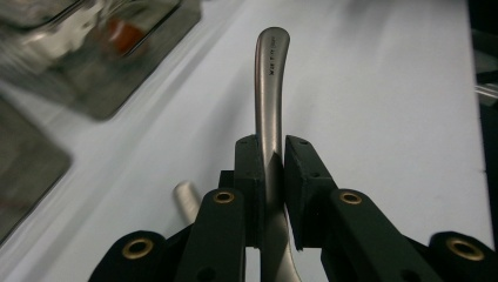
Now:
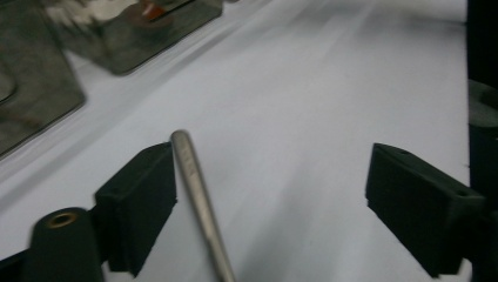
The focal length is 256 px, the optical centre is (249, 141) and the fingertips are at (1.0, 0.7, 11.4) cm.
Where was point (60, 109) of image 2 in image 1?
[47, 179]
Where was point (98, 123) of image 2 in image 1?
[92, 187]
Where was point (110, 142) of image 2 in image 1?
[111, 209]
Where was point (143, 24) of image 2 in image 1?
[116, 55]
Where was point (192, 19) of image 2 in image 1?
[171, 33]
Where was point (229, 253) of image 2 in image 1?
out of view
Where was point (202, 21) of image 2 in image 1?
[182, 32]
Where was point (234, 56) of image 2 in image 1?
[225, 74]
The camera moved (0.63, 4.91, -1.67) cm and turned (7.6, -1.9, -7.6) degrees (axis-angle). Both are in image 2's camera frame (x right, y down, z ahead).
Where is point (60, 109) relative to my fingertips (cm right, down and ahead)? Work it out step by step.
Same point in image 1: (47, 179)
Lens distortion: small
Without the rotation = (47, 179) rotated by (-7.6, 1.9, 7.6) degrees = (51, 186)
Parallax in y = 186 - 109 = 77 px
Pixels from centre = 186 - 141 = 45 px
Depth = (focal length * move down - pixels from centre * move ahead) / parallax = (256 * 4.91 - 45 * (-1.67)) / 77 = (1256.96 - (-75.15)) / 77 = 1332.11 / 77 = 17.3 cm
Right of the camera: about -12.9 cm
Down from the camera: about -2.1 cm
Offset = (right, down, depth) - fingertips = (-12.9, -2.1, 17.3) - (1.0, 0.7, 11.4) = (-13.9, -2.8, 5.9) cm
Is that point where the fingertips would close? no
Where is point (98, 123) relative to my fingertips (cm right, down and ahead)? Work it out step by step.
Same point in image 1: (92, 187)
Lens distortion: small
Without the rotation = (92, 187) rotated by (-7.6, 1.9, 7.6) degrees = (92, 201)
Parallax in y = 201 - 123 = 78 px
Pixels from centre = 201 - 141 = 60 px
Depth = (focal length * move down - pixels from centre * move ahead) / parallax = (256 * 4.91 - 60 * (-1.67)) / 78 = (1256.96 - (-100.2)) / 78 = 1357.16 / 78 = 17.4 cm
Right of the camera = (x - centre x) * depth / focal length = (98 - 249) * 17.4 / 256 = -10.3 cm
Down from the camera = (y - centre y) * depth / focal length = (123 - 141) * 17.4 / 256 = -1.2 cm
Offset = (right, down, depth) - fingertips = (-10.3, -1.2, 17.4) - (1.0, 0.7, 11.4) = (-11.3, -1.9, 6.0) cm
Is that point where the fingertips would close? no
